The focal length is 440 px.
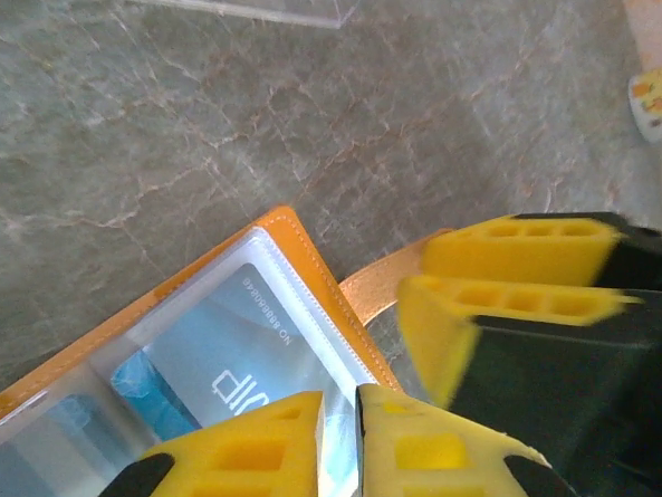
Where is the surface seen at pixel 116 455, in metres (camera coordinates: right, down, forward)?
(-0.057, 0.055, 0.117)

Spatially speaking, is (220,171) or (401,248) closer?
(220,171)

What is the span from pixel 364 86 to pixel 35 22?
13.2cm

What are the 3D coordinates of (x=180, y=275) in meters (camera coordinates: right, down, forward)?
(-0.049, 0.009, 0.143)

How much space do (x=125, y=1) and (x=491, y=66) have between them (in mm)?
228

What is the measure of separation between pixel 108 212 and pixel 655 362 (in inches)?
5.91

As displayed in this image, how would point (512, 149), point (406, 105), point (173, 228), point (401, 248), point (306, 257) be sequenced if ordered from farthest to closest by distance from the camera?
point (512, 149)
point (406, 105)
point (401, 248)
point (306, 257)
point (173, 228)

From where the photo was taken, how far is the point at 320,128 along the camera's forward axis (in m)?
0.190

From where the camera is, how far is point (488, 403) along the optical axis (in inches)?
4.62

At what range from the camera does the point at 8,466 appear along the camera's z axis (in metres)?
0.105

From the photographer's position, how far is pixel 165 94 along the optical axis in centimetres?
15.1

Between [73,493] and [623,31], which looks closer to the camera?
[73,493]

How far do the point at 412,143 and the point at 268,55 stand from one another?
8.6 centimetres

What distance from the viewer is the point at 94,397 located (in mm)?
118

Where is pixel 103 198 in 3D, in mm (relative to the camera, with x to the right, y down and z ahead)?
(-69, -15, 134)

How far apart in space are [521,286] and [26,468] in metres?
0.137

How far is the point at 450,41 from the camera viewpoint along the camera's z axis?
26.3cm

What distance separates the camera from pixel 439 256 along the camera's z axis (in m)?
0.166

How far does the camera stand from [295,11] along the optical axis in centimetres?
19.2

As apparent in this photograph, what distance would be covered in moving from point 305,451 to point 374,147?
0.164m

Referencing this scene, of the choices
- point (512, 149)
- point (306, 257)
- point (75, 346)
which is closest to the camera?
point (75, 346)

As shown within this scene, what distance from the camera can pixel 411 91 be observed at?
232 millimetres
